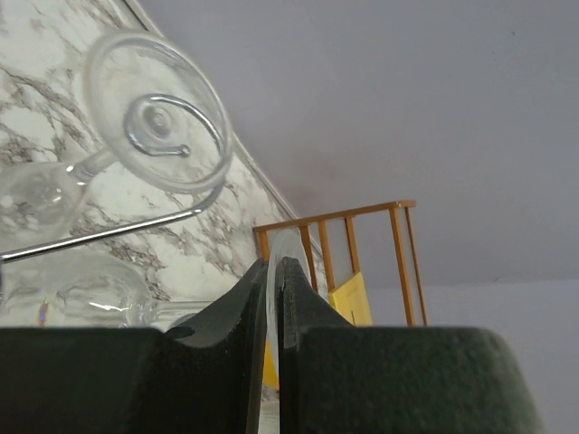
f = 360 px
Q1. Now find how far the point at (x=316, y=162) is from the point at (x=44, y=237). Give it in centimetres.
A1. 49.5 cm or so.

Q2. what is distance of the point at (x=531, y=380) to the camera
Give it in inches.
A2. Close to 29.1 in.

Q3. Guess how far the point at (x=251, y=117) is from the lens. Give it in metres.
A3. Roughly 0.691 m from the viewpoint.

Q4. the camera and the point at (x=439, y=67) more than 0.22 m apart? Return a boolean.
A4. true

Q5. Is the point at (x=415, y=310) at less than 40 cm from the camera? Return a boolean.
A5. false

